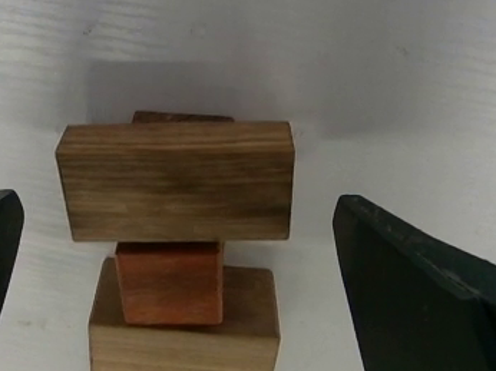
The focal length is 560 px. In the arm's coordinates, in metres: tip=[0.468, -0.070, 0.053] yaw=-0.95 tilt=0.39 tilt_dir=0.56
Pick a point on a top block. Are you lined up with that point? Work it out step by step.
Top block: pixel (175, 179)
Where the gripper would land: (177, 204)
Error right in the picture ≈ 0.000 m
Error up in the picture ≈ 0.010 m
Picture right, in the arm's axes = (cos(yaw), sin(yaw)) = (cos(-0.95), sin(-0.95)) = (0.582, -0.813)
Picture up, in the arm's axes = (-sin(yaw), cos(yaw)) = (0.813, 0.582)
Move = error right · picture right + error up · picture up = 0.000 · (0.582, -0.813) + 0.010 · (0.813, 0.582) = (0.008, 0.006) m
New position = tip + move = (0.468, -0.070) + (0.008, 0.006) = (0.476, -0.064) m
Distance to move = √(0.008² + 0.006²) = 0.010 m
Lined up (within 0.02 m)? 0.010 < 0.02, so yes
